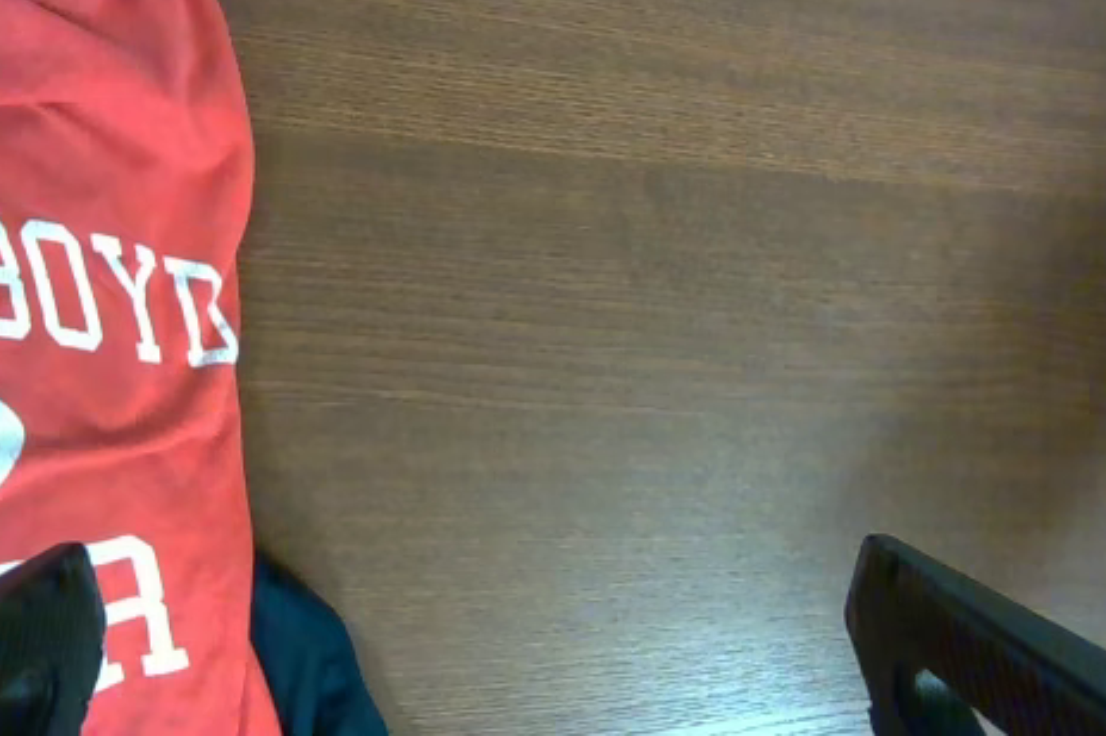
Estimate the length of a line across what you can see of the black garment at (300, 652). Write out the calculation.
Physical span ≈ 3.1 cm
Edge pixels: (264, 668), (345, 635)
Span in the image = √((345 − 264)² + (668 − 635)²) = 87 px
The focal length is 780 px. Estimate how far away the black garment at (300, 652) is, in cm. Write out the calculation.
Distance = focal length × physical span / span in the image = 780 × 3.1 / 87 = 27.8 cm
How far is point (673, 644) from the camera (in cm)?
32.5
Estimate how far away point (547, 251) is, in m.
0.314
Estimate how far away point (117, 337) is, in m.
0.255
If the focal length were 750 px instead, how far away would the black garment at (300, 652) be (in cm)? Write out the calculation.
Distance = focal length × physical span / span in the image = 750 × 3.1 / 87 = 26.7 cm
